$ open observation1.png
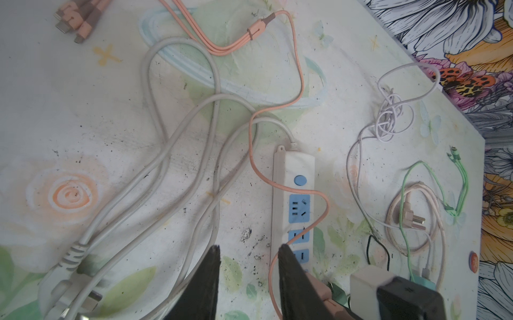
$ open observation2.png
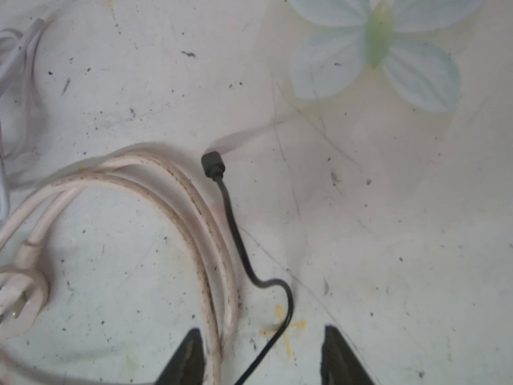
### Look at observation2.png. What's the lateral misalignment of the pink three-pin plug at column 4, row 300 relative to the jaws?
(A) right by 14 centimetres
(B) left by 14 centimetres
B

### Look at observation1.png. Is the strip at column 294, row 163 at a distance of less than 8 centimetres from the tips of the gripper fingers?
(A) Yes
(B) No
B

